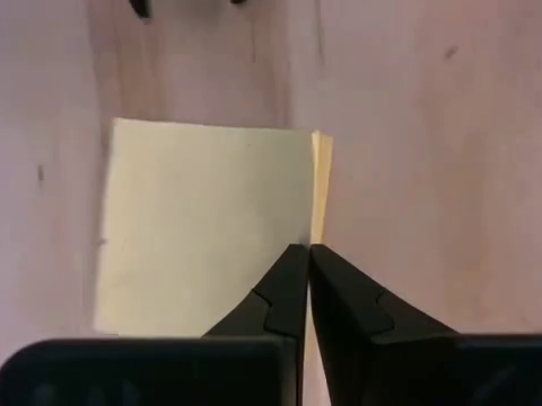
Is point <281, 273> located more distant from the camera compared to point <469, 155>? Return a boolean.
Answer: false
How much is the distance from point <469, 155> to point <99, 263>, in mm? Digits only.
Answer: 133
Depth of point <507, 268> from the viewer, in mm? Digits only.
Answer: 116
Compute the depth of point <419, 79> in camera coordinates. Answer in mm. Digits only.
Answer: 120
